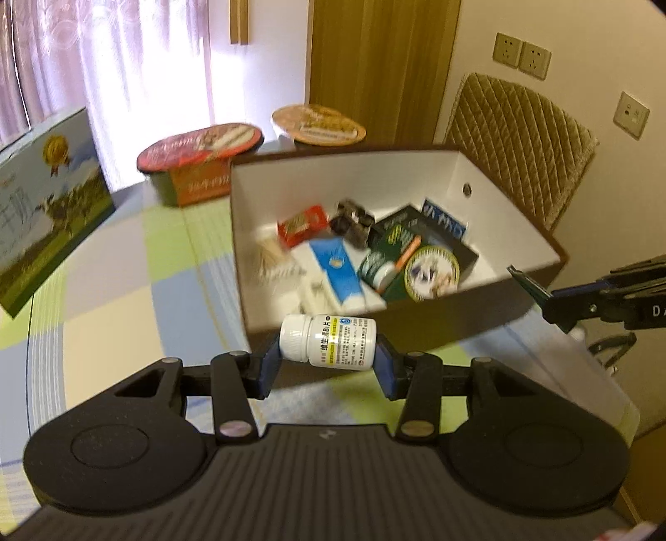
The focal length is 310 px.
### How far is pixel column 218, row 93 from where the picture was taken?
It's roughly 114.0 cm from the lens.

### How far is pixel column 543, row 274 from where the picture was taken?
It's roughly 26.6 cm from the lens.

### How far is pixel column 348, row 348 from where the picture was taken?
It's roughly 13.7 cm from the lens.

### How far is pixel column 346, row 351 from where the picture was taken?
It's roughly 13.7 cm from the lens.

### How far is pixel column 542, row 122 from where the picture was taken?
It's roughly 57.6 cm from the lens.

